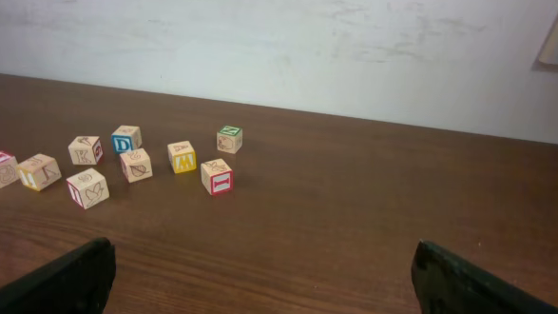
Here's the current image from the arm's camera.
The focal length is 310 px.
What's the sideways correction so the jaws line up with the yellow-marked block at (x=182, y=152)?
[1] 10.9cm to the right
[2] 10.9cm to the left
=> 2
How far is the yellow-marked block at (x=182, y=152) in front of your fingers, counting only the gripper's forward direction?
[1] 62.0cm
[2] 14.0cm
[3] 29.4cm
=> 3
